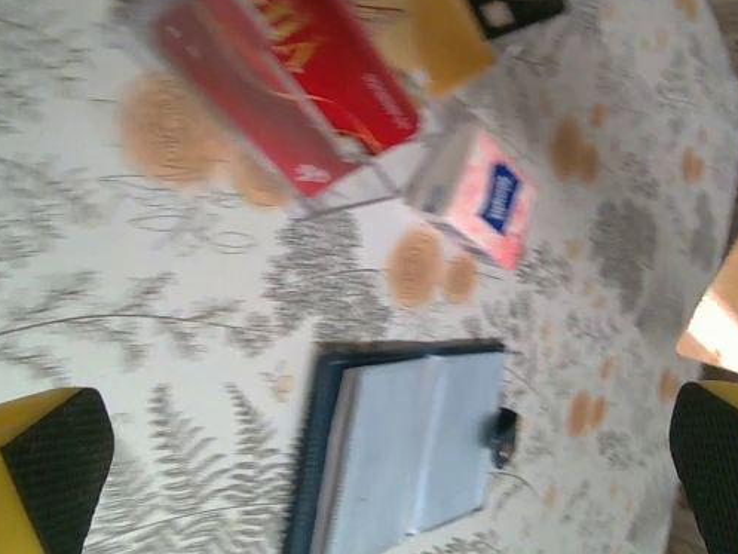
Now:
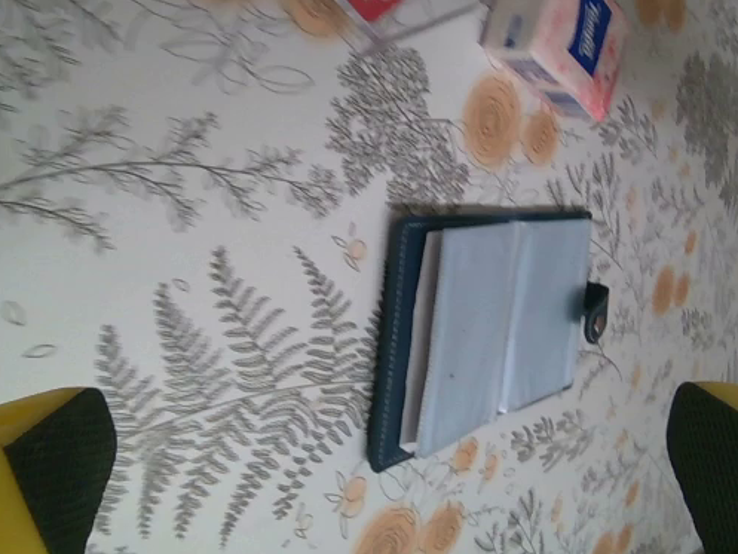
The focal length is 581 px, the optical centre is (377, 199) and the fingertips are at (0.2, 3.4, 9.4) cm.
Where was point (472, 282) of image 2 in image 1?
[386, 413]
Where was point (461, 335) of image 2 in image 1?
[374, 462]
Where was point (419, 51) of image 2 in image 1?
[352, 213]
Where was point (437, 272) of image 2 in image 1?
[352, 405]
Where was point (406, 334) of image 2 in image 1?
[321, 461]
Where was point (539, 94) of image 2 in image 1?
[458, 245]
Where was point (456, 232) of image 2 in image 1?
[373, 369]
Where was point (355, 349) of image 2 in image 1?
[276, 473]
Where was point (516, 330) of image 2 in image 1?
[429, 455]
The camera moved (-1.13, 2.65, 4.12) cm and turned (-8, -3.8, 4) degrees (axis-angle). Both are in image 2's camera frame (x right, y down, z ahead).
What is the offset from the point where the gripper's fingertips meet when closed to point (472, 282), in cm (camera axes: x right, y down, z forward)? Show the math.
Same point in image 1: (386, 413)
Lens distortion: small
Without the rotation = (386, 413) rotated by (8, 3.8, -4) degrees = (435, 323)
Shift in y = 323 − 282 = 41 px
Pixels from centre = 323 − 199 = 124 px
Depth = (focal length × move down − pixels from centre × move ahead) ÷ shift = (581 × 2.65 − 124 × 4.12) ÷ 41 = (1539.65 − 510.88) ÷ 41 = 1028.77 ÷ 41 = 25.1 cm
Right of the camera = (x − centre x) × depth ÷ focal length = (472 − 377) × 25.1 ÷ 581 = 4.1 cm
Down from the camera = (y − centre y) × depth ÷ focal length = (282 − 199) × 25.1 ÷ 581 = 3.6 cm
From the fingertips = (right, down, depth) − fingertips = (4.1, 3.6, 25.1) − (0.2, 3.4, 9.4) = (3.9, 0.2, 15.7) cm
Between the fingers? no
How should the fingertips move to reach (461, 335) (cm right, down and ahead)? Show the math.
Same point in image 1: (374, 462)
Lens distortion: small
Without the rotation = (374, 462) rotated by (8, 3.8, -4) degrees = (427, 368)
Shift in x = 427 − 461 = -34 px
Pixels from centre = 427 − 377 = 50 px
Depth = (focal length × move right − pixels from centre × move ahead) ÷ shift = (581 × (-1.13) − 50 × 4.12) ÷ (-34) = (-656.53 − 206) ÷ (-34) = -862.53 ÷ (-34) = 25.4 cm
Right of the camera = (x − centre x) × depth ÷ focal length = (461 − 377) × 25.4 ÷ 581 = 3.7 cm
Down from the camera = (y − centre y) × depth ÷ focal length = (335 − 199) × 25.4 ÷ 581 = 5.9 cm
From the fingertips = (right, down, depth) − fingertips = (3.7, 5.9, 25.4) − (0.2, 3.4, 9.4) = (3.5, 2.5, 16.0) cm
Between the fingers? no
